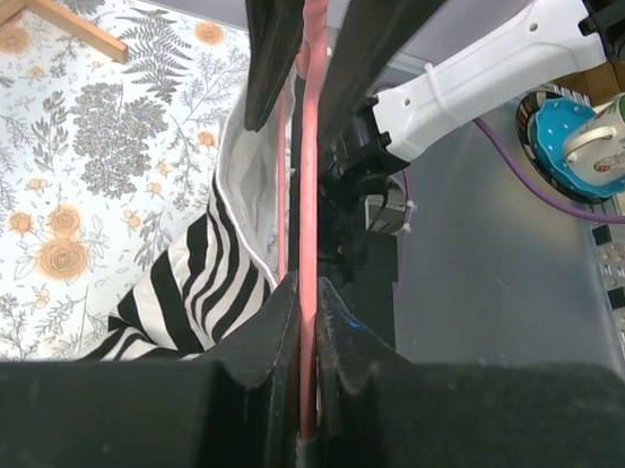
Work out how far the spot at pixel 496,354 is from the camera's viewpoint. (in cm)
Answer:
57 centimetres.
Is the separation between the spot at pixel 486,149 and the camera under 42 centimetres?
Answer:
Nope.
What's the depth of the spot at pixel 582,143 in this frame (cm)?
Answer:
67 centimetres.
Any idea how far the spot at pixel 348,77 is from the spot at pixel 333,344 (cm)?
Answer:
9 centimetres.
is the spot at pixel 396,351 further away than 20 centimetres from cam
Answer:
Nope.
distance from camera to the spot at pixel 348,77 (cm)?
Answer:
15 centimetres.
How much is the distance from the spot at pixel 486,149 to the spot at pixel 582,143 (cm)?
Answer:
14 centimetres.
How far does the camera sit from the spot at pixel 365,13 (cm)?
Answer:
15 centimetres.
